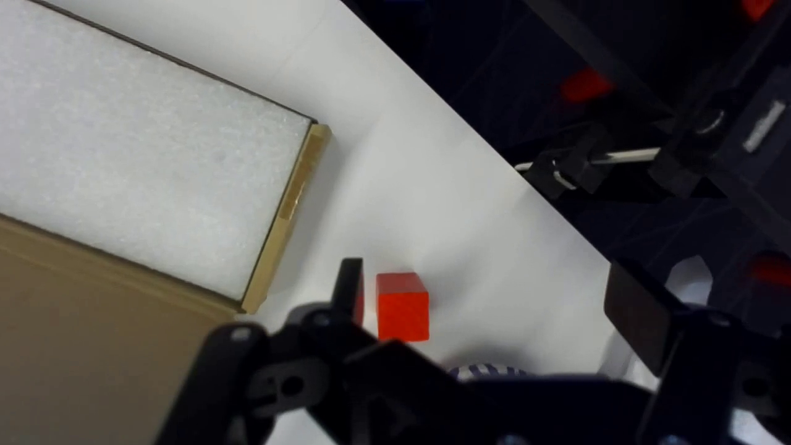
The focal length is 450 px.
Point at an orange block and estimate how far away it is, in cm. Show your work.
Location: (402, 294)
Endpoints: (376, 307), (428, 306)
Span in the image = √((428 − 376)² + (307 − 306)²) = 52 px
True span ≈ 3.1 cm
Distance = focal length × true span / span in the image = 450 × 3.1 / 52 = 26.8 cm
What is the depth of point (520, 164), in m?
0.31
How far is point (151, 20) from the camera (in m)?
0.29
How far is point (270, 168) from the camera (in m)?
0.26
